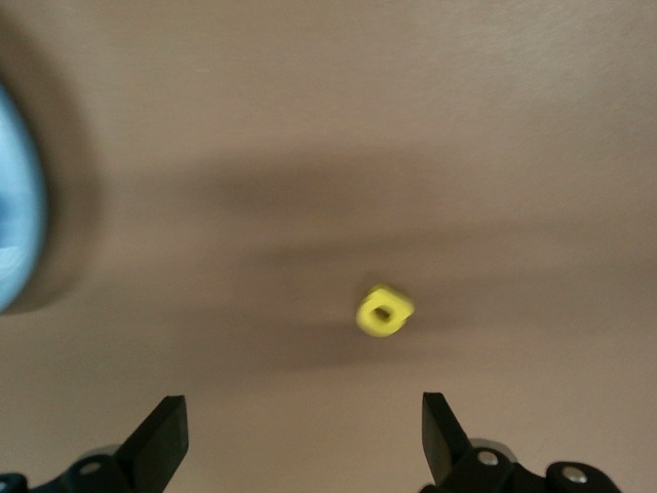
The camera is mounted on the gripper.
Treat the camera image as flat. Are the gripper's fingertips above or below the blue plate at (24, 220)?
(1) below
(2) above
1
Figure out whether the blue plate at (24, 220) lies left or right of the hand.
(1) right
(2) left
2
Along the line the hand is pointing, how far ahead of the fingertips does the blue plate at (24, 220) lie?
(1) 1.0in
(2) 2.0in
2
